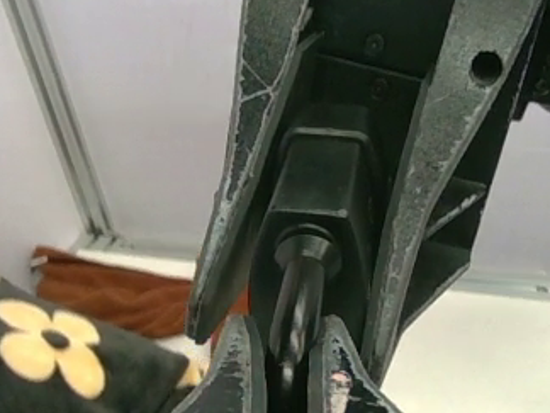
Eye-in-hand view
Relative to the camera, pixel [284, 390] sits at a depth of 0.107 meters.
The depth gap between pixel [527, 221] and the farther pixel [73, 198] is 0.195 meters.
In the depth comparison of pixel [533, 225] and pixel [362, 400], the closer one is pixel [362, 400].
